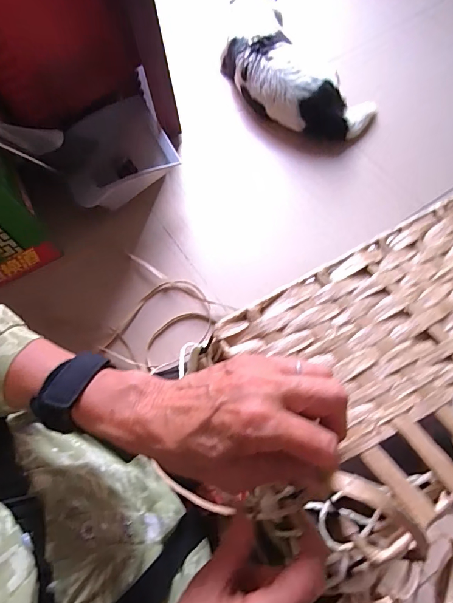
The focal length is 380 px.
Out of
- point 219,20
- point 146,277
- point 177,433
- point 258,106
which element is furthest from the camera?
point 219,20

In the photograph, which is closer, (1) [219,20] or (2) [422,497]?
(2) [422,497]

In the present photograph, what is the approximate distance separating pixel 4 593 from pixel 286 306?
9.91 inches

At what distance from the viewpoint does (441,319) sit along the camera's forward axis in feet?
0.980

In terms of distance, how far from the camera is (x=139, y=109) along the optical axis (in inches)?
40.53

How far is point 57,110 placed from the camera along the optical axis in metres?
1.153

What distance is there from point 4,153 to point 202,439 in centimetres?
93.8

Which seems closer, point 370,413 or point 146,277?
point 370,413

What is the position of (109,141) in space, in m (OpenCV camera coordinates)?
(-0.312, -0.422, 1.013)

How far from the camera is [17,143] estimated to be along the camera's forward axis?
2.830ft

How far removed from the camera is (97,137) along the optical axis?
1.007m

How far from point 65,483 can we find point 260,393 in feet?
0.642

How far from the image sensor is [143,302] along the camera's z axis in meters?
0.965

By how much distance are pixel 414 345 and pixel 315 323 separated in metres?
0.076

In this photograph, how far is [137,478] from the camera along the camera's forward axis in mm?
364

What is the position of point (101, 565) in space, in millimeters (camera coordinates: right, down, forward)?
(-89, 190, 263)

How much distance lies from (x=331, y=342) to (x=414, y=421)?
78mm

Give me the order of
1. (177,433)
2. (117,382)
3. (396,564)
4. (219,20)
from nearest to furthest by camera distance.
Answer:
(177,433), (117,382), (396,564), (219,20)

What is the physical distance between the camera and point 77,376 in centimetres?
25.1

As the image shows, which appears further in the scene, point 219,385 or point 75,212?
point 75,212

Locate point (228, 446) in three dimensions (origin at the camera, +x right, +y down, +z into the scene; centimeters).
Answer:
(0.1, 8.0, 20.4)

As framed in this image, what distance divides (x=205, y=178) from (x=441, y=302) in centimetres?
112.4

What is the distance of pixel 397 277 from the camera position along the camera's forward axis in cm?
31.9
